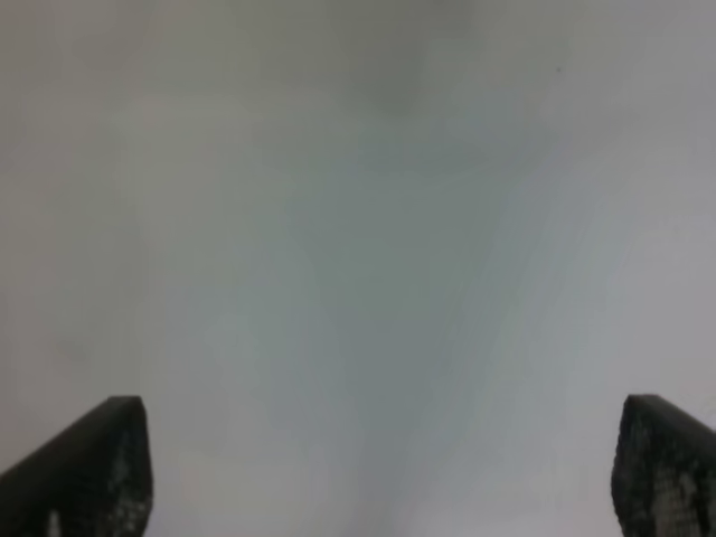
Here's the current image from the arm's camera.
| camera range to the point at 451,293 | 0.286 m |
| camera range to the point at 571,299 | 0.283 m |
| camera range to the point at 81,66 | 0.268 m |
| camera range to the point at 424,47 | 0.260 m |
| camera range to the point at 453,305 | 0.287 m |
